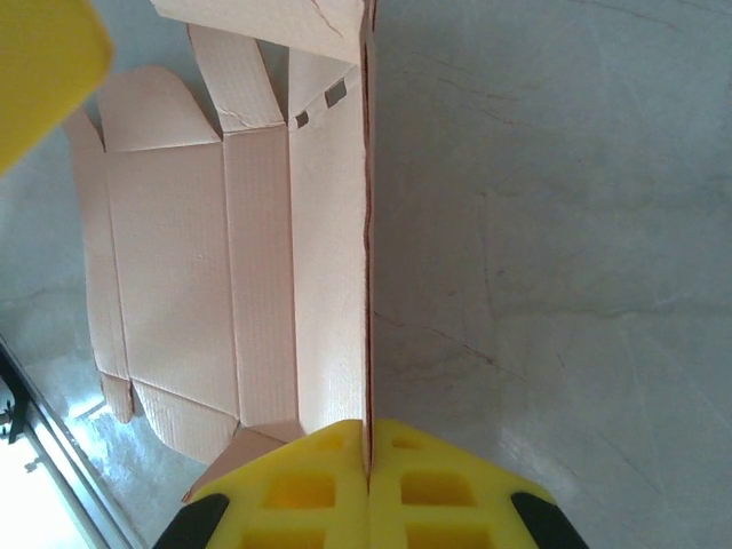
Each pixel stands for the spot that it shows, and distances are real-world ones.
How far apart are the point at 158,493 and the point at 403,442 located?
0.280 meters

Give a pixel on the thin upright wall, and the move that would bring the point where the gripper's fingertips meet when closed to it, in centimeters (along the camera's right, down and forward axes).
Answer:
[332, 297], offset (-1.3, -2.6, 8.9)

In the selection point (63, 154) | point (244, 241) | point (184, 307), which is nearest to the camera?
point (244, 241)

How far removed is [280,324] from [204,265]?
0.181 feet

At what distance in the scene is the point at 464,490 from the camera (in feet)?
0.222

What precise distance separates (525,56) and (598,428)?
11.9cm

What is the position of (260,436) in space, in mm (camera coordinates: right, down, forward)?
(-51, 82, 229)

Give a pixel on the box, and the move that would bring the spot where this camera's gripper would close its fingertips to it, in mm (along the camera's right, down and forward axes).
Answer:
(172, 228), offset (-103, -61, 148)

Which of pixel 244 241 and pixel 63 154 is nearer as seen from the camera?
pixel 244 241

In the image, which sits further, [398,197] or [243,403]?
[243,403]

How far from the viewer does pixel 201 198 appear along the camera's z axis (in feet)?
0.736

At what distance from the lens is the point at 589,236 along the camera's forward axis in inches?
5.31

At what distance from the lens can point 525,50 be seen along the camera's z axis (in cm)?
13.6

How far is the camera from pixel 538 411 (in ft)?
0.498

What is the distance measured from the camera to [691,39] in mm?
115

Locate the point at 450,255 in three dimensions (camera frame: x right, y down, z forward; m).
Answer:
(0.032, -0.007, 0.160)

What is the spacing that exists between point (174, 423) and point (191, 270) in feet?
0.326

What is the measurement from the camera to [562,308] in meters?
0.142

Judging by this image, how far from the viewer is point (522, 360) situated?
0.152 m
